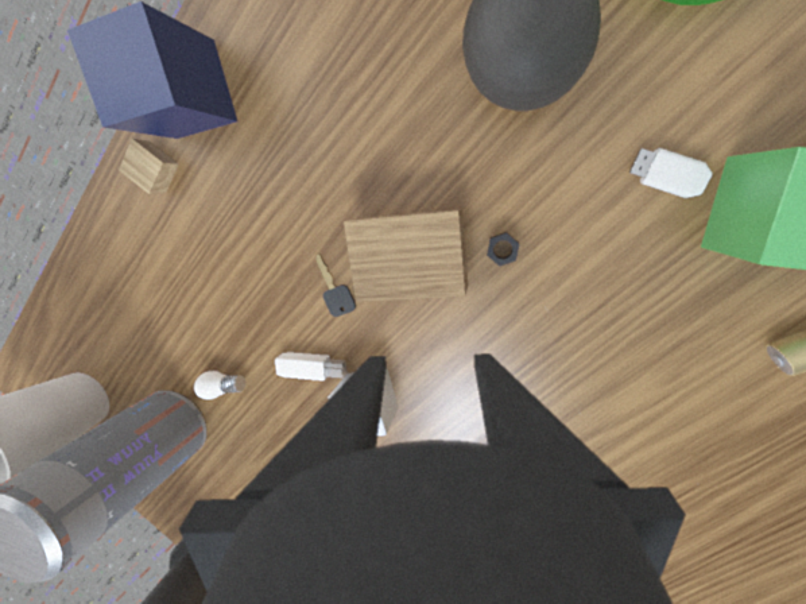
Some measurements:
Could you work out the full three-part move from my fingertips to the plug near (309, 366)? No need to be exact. 91 millimeters left, 101 millimeters down, 133 millimeters forward
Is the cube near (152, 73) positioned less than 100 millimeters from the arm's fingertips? no
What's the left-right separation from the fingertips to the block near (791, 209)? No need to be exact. 166 millimeters right
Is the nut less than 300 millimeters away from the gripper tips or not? yes
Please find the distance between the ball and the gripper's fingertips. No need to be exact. 144 millimeters
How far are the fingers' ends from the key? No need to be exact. 168 millimeters
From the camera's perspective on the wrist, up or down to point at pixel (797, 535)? down
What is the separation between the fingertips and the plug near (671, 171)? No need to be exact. 188 millimeters
